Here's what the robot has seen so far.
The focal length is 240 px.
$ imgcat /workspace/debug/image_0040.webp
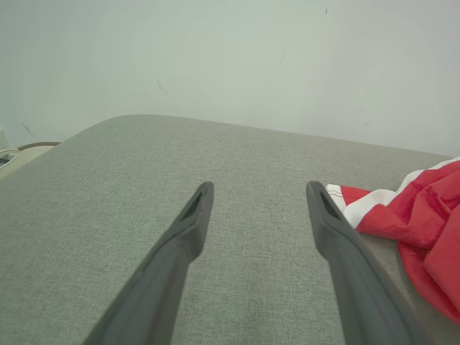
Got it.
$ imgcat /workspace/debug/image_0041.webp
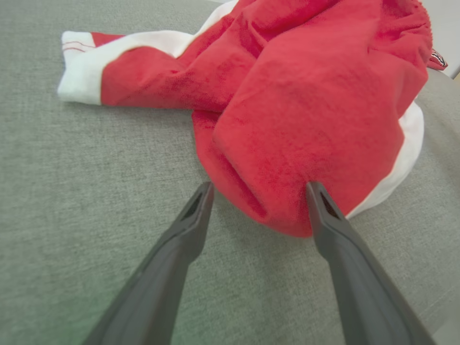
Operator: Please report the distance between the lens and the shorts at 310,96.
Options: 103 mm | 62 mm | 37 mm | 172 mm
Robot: 103 mm
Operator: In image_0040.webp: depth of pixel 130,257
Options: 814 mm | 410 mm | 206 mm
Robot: 206 mm
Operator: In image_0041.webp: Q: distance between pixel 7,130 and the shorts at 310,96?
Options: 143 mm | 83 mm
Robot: 143 mm
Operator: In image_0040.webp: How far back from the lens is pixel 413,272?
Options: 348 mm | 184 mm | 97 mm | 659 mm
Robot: 184 mm
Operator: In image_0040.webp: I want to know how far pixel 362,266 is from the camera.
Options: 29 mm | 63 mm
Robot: 63 mm
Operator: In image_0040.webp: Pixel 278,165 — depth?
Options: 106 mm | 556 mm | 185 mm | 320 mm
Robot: 320 mm
